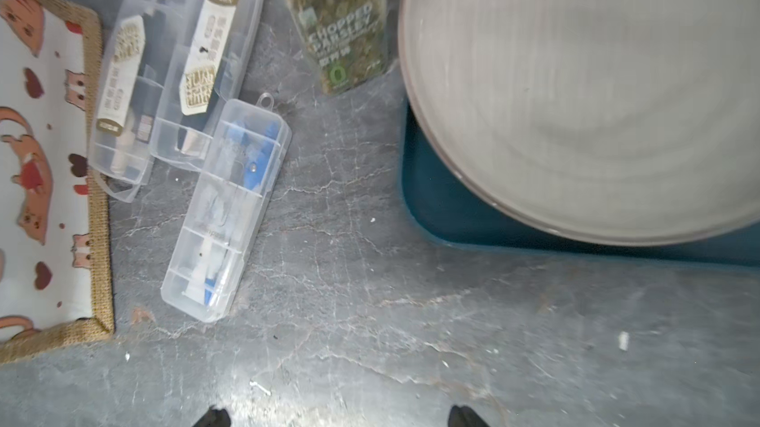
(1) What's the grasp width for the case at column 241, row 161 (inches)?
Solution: 1.8 in.
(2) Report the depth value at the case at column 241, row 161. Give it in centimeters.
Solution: 18.1 cm.
